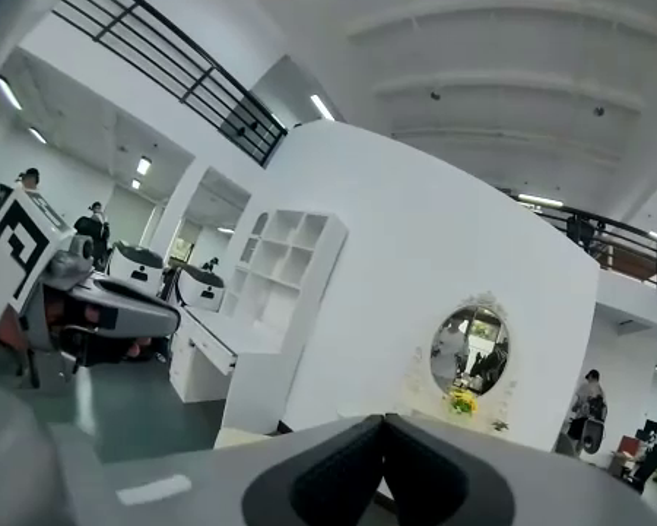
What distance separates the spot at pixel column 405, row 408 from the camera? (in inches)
That's 39.7 inches.

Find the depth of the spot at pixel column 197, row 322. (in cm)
Around 169.7 centimetres.

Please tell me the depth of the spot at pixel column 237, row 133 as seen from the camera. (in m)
It's about 3.498 metres away.

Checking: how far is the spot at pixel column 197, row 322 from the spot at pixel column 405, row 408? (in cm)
Somewhere around 167.5 centimetres.

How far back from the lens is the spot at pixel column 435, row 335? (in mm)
Close to 1157 millimetres.

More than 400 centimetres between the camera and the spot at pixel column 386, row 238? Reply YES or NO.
NO

